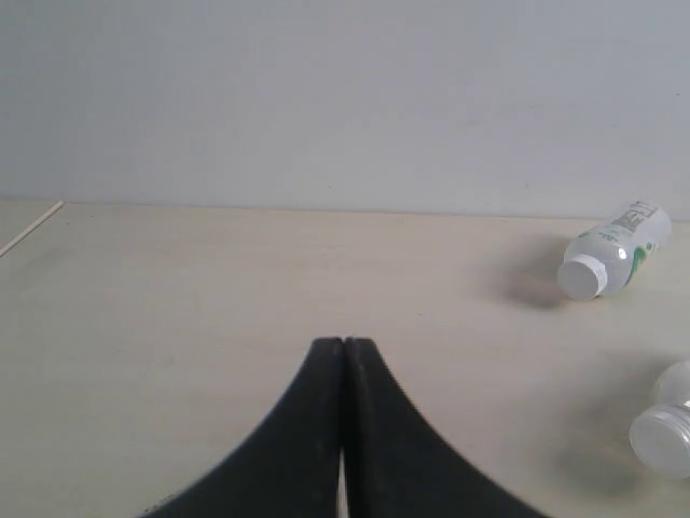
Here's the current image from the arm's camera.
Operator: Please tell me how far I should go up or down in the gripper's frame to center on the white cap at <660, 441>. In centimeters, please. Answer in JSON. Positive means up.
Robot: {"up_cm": -16.0}
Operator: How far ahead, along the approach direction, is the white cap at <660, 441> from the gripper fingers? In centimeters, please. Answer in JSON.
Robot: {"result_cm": 16.0}
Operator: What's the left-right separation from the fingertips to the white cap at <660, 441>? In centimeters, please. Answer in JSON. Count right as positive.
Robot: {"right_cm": 19.1}
